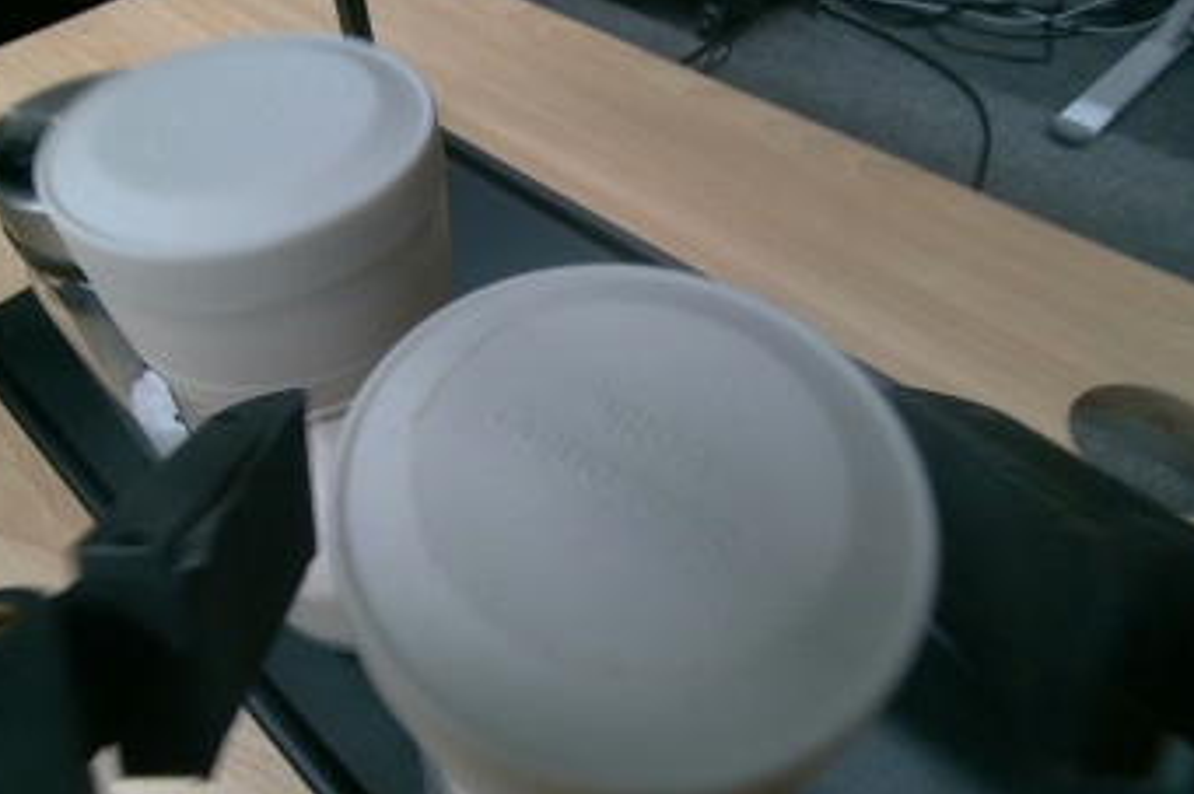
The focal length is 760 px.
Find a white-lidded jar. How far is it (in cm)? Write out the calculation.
Location: (239, 166)
Edge pixels: (124, 327), (435, 120)
Size in the image = √((435 - 124)² + (327 - 120)²) = 374 px
Physical size ≈ 5.4 cm
Distance = focal length · physical size / size in the image = 760 · 5.4 / 374 = 11.0 cm
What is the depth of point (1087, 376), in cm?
26.4
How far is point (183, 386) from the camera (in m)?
0.11
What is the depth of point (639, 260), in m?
0.29
